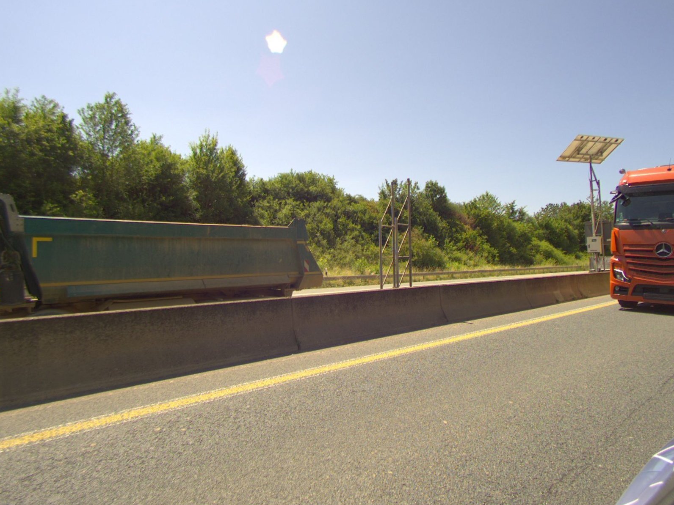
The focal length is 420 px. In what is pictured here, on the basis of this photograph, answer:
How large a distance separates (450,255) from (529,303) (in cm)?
3790

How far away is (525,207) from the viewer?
70.1 metres

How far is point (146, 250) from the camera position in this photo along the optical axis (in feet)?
25.3

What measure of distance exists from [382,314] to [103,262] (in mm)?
5039

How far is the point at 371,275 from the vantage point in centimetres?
3340

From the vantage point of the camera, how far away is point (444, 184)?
57941 mm

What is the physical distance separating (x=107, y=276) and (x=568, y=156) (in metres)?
19.9

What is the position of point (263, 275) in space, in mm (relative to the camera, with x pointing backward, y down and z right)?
(-9441, 486, -1649)

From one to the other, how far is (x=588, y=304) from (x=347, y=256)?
2775 cm

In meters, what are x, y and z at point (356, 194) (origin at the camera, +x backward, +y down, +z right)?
(-49.90, -6.64, 2.30)

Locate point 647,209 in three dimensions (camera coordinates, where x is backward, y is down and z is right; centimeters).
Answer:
(-1254, -123, 916)

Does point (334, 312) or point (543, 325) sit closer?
point (334, 312)

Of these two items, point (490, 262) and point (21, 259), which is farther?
point (490, 262)

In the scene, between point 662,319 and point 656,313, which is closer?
point 662,319

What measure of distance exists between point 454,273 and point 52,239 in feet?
124

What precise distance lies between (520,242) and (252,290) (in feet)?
200

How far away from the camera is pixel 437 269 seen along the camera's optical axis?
45.1 metres

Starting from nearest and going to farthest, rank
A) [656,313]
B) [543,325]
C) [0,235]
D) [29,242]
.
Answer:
[29,242], [0,235], [543,325], [656,313]

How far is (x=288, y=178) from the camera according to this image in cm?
4347

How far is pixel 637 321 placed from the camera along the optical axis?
9095mm

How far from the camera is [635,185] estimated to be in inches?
442

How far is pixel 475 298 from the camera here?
10120 millimetres

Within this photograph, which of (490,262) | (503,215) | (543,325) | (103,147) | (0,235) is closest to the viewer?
(0,235)
